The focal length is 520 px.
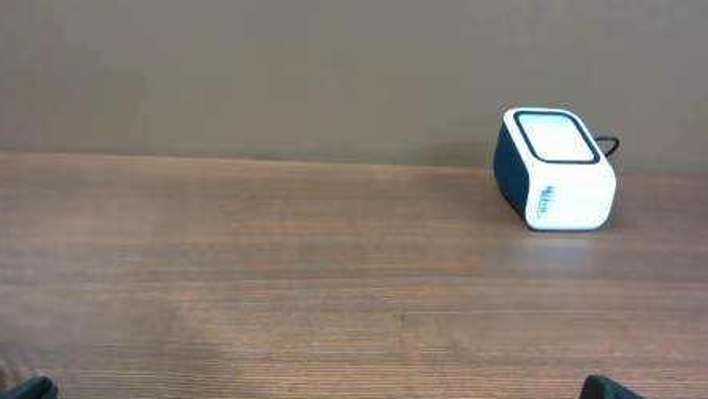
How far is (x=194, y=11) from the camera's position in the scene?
55.7cm

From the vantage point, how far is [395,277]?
0.430m

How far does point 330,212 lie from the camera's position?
1.701 ft

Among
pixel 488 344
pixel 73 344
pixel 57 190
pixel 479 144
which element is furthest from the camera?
pixel 479 144

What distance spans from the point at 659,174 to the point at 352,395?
56.3 cm

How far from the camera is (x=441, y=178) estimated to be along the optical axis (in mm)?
613

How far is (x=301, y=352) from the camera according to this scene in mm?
343

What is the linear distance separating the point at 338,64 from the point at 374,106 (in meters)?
0.067

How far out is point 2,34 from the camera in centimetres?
55.0

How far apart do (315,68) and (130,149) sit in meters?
0.250

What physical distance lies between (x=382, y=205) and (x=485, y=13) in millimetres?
243

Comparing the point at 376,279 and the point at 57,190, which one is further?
the point at 57,190

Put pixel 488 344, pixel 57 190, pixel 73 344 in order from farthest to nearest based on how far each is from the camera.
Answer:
pixel 57 190, pixel 488 344, pixel 73 344

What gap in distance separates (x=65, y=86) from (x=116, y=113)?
6.2 centimetres

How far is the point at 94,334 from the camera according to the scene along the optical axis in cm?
33.8

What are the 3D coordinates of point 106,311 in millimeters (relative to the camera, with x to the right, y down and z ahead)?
(-181, 81, 361)

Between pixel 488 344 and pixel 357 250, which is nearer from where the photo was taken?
pixel 488 344

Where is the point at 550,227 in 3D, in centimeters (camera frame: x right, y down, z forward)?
(19.3, 2.8, 51.8)

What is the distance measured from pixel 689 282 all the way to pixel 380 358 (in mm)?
298

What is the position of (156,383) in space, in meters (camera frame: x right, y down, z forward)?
(-0.123, 0.114, 0.306)

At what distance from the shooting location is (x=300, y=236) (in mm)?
474

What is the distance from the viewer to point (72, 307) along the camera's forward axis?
0.361 meters

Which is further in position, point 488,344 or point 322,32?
point 322,32
